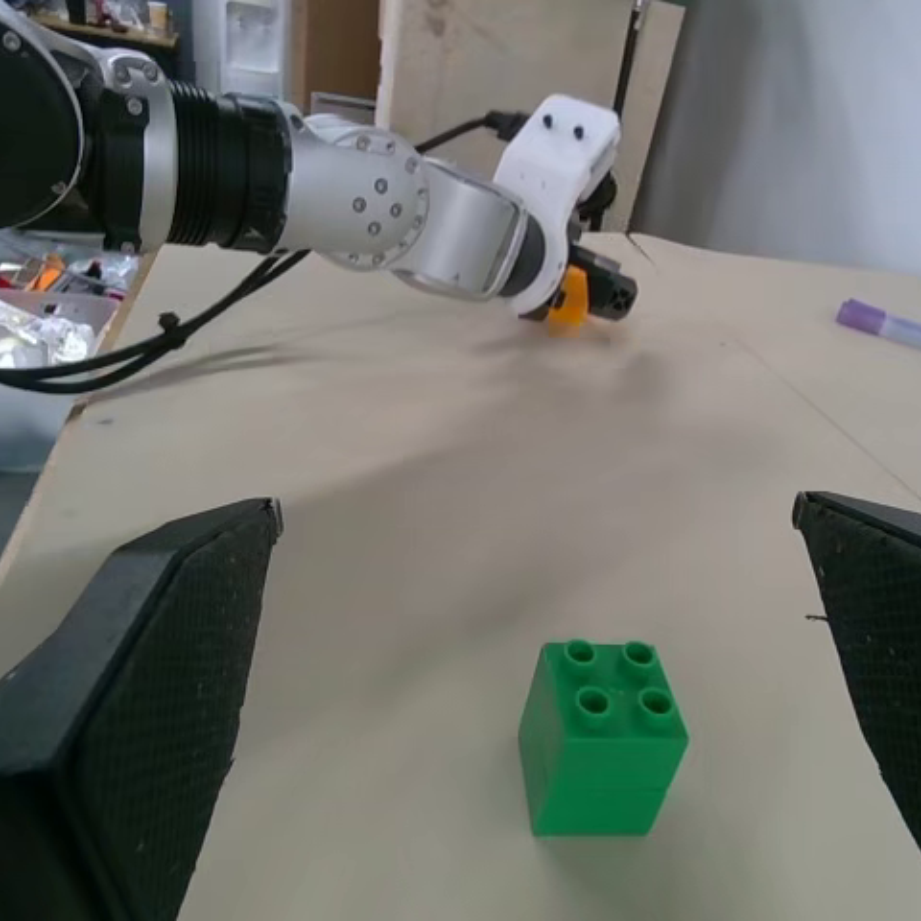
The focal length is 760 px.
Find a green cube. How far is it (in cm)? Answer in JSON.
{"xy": [605, 737], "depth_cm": 17.4}
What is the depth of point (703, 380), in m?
0.46
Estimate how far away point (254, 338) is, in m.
0.39
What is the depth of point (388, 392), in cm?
37.3
